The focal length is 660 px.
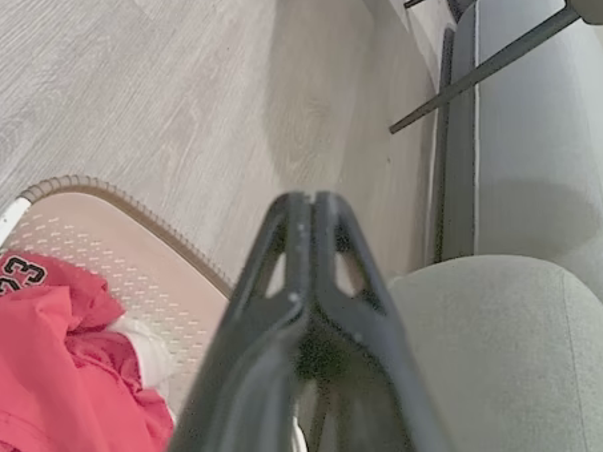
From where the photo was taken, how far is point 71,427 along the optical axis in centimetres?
47.7

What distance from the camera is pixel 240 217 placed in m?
0.82

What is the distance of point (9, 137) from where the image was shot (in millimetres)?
592

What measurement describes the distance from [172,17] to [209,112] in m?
0.13

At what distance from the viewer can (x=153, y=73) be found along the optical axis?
2.501ft

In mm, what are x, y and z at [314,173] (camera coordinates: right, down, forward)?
(19, -83, 999)

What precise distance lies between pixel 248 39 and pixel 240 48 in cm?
3.5

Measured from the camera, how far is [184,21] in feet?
2.75

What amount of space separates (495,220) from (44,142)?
2.665 ft

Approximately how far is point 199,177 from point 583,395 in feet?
1.55

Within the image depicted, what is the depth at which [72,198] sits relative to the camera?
469mm

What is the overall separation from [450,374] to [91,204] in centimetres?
40.9

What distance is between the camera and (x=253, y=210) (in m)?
0.85

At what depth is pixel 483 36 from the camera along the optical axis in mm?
1618

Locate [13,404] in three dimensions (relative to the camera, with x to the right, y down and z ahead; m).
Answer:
(-0.193, 0.119, 0.464)

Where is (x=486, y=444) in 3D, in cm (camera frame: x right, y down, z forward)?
(17.1, 20.0, 62.9)

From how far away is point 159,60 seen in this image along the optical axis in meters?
0.78

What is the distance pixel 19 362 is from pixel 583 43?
140.6 centimetres
